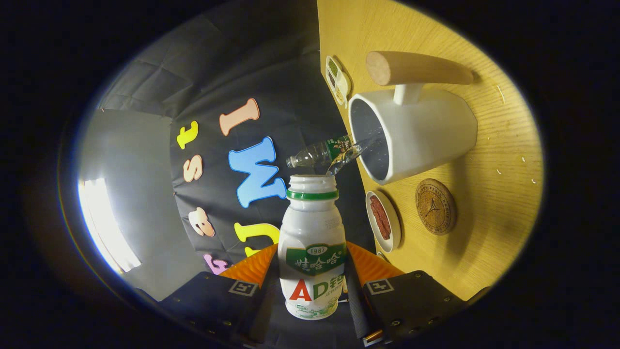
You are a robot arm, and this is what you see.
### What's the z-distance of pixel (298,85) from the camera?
about 30.0 inches

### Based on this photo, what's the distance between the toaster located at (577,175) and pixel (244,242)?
I can't spot any toaster.

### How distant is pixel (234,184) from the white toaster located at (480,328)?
I can't answer that: there isn't a white toaster in the photo.

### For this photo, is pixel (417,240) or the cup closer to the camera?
the cup

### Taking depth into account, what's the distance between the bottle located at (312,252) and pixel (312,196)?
about 1.7 inches

